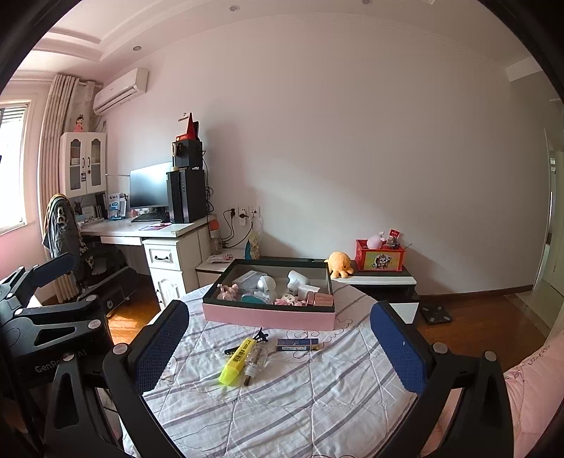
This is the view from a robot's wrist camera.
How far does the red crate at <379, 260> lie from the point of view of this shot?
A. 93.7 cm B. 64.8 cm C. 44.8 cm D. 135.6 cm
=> D. 135.6 cm
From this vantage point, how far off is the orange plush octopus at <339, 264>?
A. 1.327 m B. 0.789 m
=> A. 1.327 m
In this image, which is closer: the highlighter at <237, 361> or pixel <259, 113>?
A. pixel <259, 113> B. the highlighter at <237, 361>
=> B. the highlighter at <237, 361>
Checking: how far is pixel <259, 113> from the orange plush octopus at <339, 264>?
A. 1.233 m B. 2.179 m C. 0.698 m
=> A. 1.233 m
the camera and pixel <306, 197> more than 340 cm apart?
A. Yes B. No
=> B. No
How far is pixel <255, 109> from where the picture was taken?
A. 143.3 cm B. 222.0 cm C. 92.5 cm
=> A. 143.3 cm
